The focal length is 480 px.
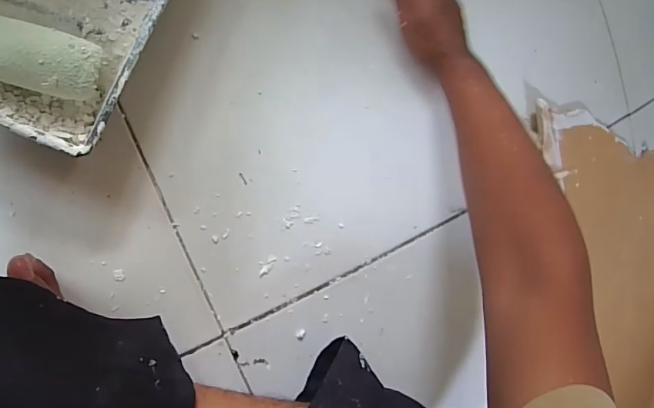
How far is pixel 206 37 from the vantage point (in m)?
0.44

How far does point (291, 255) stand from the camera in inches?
19.65

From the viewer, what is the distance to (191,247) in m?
0.45

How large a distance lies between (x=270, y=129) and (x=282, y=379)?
0.28 meters

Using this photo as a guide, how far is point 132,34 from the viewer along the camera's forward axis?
381mm

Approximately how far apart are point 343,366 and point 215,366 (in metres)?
0.14

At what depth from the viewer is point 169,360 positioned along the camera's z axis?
38.7 cm

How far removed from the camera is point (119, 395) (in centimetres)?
31.1

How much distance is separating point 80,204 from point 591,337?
44.8 cm

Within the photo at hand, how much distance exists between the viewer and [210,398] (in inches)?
16.60

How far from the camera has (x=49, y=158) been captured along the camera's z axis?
38.6cm

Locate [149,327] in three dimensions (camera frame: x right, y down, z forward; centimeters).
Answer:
(-15.2, 10.6, 37.8)

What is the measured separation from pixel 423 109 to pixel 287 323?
292 millimetres

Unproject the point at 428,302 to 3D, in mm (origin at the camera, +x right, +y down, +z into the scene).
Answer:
(131, 119, 581)

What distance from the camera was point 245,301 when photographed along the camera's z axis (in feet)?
1.58

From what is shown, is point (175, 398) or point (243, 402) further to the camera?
point (243, 402)

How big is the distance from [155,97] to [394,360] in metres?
0.41

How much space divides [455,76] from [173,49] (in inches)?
11.17

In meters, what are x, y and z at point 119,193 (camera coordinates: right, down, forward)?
(-0.193, -0.013, 0.416)
